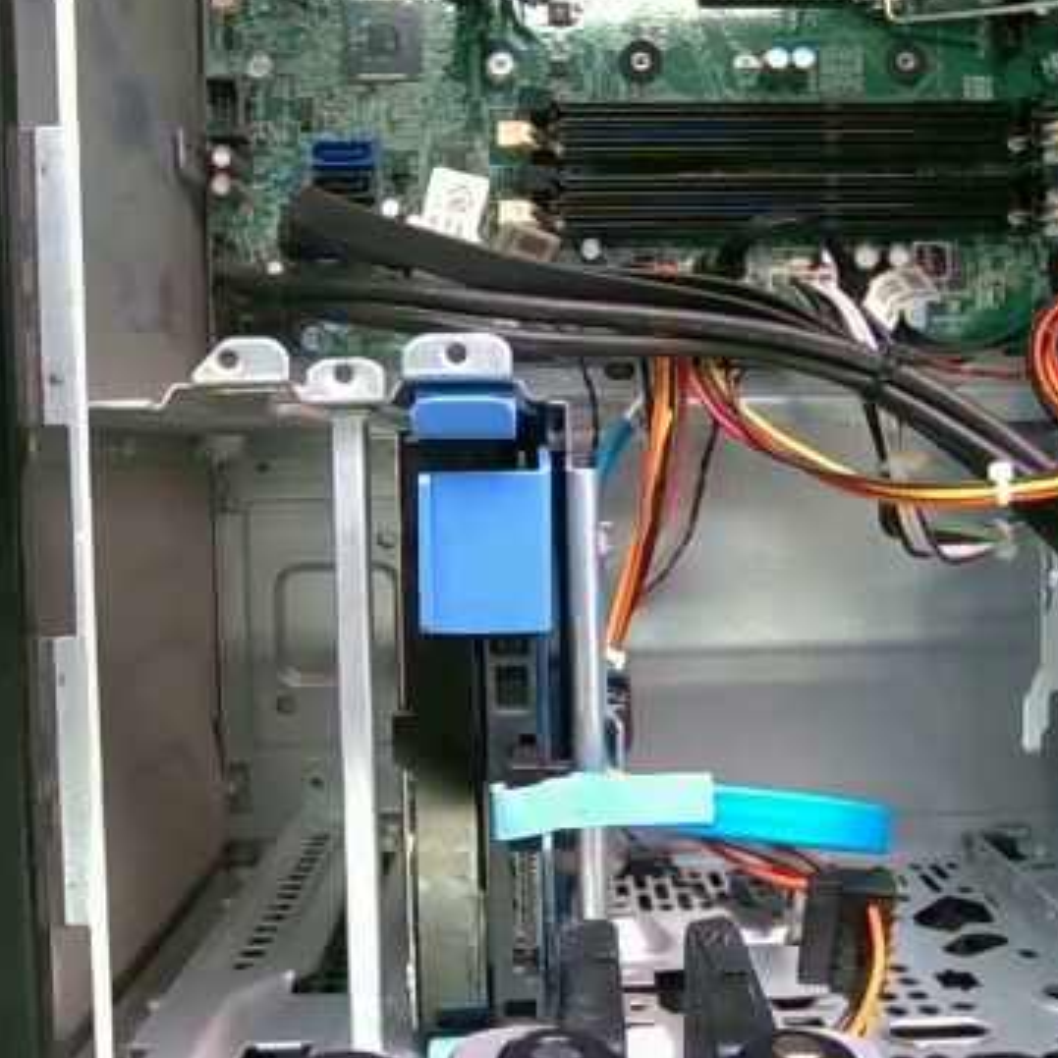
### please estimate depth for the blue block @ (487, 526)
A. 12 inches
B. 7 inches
B.

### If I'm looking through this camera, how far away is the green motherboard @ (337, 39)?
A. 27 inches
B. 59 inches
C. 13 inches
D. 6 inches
C.

